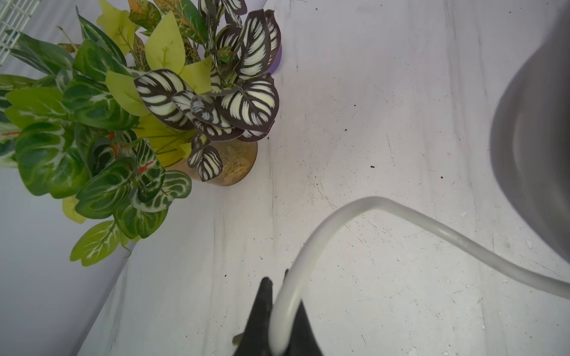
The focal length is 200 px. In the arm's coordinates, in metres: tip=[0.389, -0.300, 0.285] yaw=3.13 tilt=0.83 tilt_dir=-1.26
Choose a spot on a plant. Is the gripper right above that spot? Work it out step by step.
Plant: pixel (90, 147)
Spot straight below the gripper: (280, 288)
Offset right in the image ≈ -0.171 m
Offset up in the image ≈ 0.093 m
Image right, in the arm's axes = (cos(yaw), sin(yaw)) = (cos(3.13), sin(3.13)) = (-1.000, 0.012)
Image up, in the arm's axes = (-sin(yaw), cos(yaw)) = (-0.012, -1.000)
Move = offset right · image right + offset up · image up = -0.171 · (-1.000, 0.012) + 0.093 · (-0.012, -1.000) = (0.170, -0.095) m
Goal = tip + move = (0.389, -0.300) + (0.170, -0.095) = (0.559, -0.395) m
Distance to move = √(0.170² + (-0.095)²) = 0.195 m
Lined up (within 0.02 m)? 0.195 ≥ 0.02, so no
